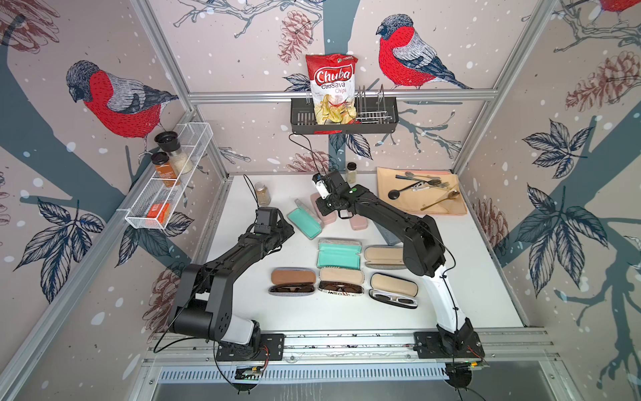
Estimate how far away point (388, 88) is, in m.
0.97
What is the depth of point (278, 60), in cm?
87.6
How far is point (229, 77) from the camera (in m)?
0.91
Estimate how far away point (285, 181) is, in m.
1.26
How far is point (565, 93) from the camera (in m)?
0.69
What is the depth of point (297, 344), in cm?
76.5
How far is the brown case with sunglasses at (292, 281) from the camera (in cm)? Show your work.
Opposite edges: (269, 281), (316, 281)
Actual span ≈ 16.9 cm
Span in pixels = 316 - 269 = 47 px
Focal length ≈ 240 px
Depth = focal length × actual span / span in pixels = 240 × 16.9 / 47 = 86.3 cm
